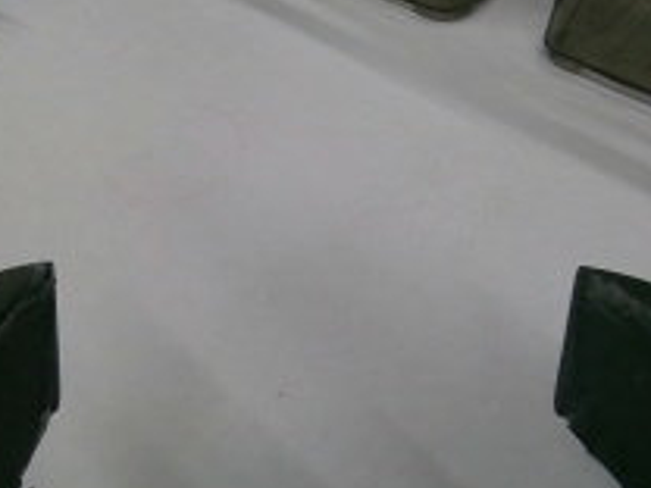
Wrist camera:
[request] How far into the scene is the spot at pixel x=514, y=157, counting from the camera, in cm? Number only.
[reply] 17.8
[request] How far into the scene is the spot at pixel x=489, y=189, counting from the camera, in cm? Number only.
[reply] 17.1
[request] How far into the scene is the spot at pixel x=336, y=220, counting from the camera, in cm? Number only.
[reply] 16.5
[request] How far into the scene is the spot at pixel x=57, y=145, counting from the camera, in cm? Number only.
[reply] 18.3
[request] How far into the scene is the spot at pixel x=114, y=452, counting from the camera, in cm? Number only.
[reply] 12.6
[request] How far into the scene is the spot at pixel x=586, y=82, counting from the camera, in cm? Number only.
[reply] 19.6
